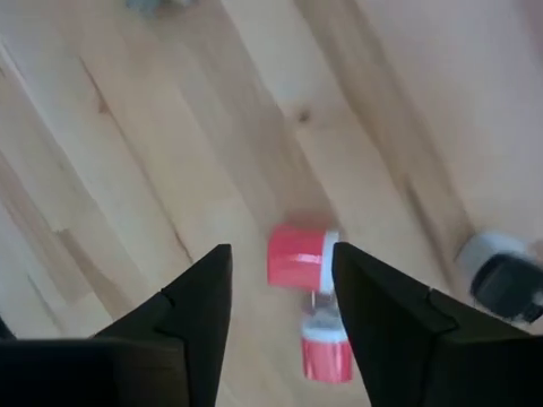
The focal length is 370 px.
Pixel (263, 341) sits 237 millimeters from the camera.
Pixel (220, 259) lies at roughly 92 millimeters from the camera.
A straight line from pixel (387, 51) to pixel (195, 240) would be 148 millimeters long.
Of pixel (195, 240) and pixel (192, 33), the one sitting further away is pixel (195, 240).
